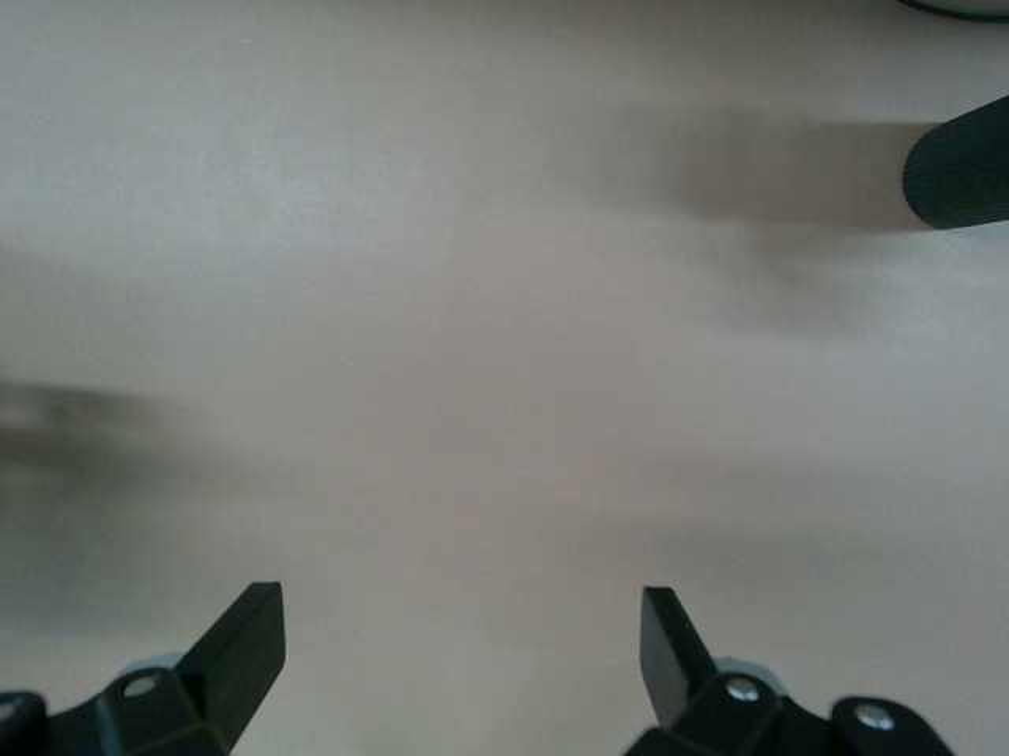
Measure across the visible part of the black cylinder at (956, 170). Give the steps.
Physical span ≈ 8.9 cm
Edges: (956, 118), (956, 227)
Span in pixels = 227 - 118 = 109 px
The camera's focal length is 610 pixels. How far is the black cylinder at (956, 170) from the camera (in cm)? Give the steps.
Depth = focal length · physical span / span in pixels = 610 · 8.9 / 109 = 49.8 cm
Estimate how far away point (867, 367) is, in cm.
57.5
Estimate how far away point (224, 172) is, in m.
0.565
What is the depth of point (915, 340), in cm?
57.0
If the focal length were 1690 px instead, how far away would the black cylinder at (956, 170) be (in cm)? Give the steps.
Depth = focal length · physical span / span in pixels = 1690 · 8.9 / 109 = 138.0 cm
